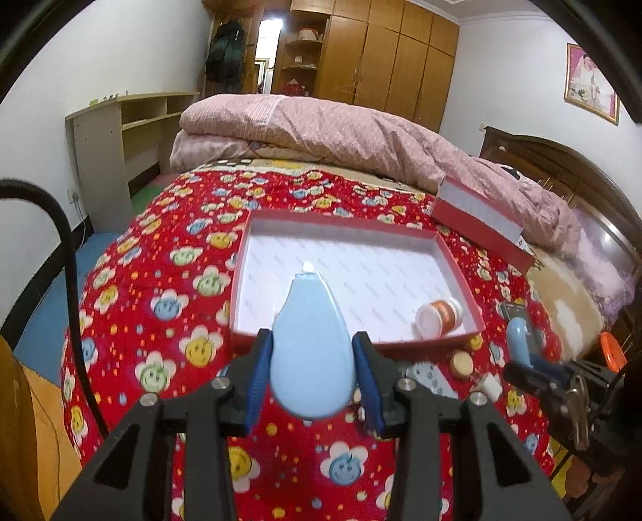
Please verify whether the lens is less than 50cm from point <482, 188>. Return a boolean. false
Could you estimate how far point <386, 451> is from the camera (centimetres)? 16cm or so.
I'd like to know the distance between point <214, 239> and point <156, 239>. Use centimetres. Just about 8cm.
